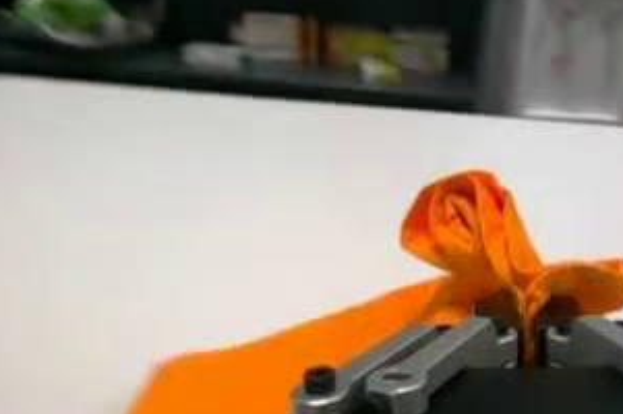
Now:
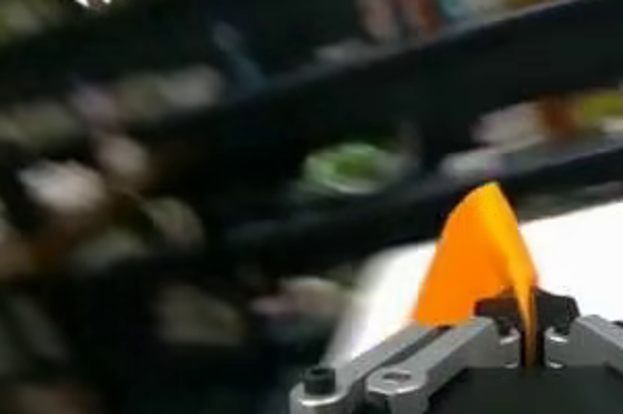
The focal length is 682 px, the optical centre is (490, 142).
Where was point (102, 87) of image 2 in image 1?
out of view
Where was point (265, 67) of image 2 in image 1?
out of view
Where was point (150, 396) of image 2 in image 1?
out of view
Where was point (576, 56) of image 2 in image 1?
out of view
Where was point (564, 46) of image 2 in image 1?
out of view
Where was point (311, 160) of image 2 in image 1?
out of view
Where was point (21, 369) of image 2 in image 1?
out of view
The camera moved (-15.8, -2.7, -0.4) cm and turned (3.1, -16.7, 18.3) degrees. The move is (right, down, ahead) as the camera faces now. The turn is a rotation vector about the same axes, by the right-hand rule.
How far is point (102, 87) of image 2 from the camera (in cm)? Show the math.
Same point in image 1: out of view, so can't triangulate
Estimated depth ≈ 200.8 cm
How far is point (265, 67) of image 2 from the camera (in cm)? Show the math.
Same point in image 1: out of view, so can't triangulate
Estimated depth ≈ 195.9 cm
